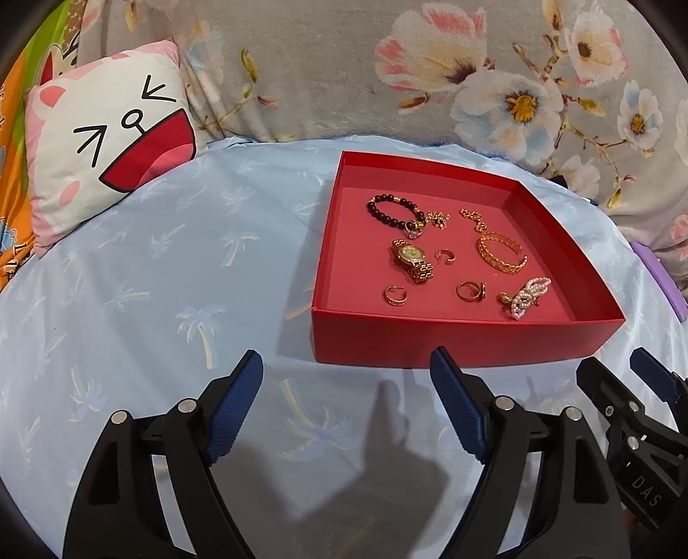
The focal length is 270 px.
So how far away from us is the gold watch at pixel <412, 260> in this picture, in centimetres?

The gold watch at pixel <412, 260> sits about 20.2 centimetres away.

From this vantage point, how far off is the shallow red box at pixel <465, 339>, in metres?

Somewhere near 0.123 metres.

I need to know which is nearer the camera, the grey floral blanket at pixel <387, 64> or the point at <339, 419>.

The nearer one is the point at <339, 419>.

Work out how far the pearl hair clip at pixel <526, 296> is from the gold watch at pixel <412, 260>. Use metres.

Looks like 0.102 metres.

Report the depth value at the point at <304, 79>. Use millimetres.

Its depth is about 351 millimetres.

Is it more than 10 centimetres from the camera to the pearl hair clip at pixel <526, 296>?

Yes

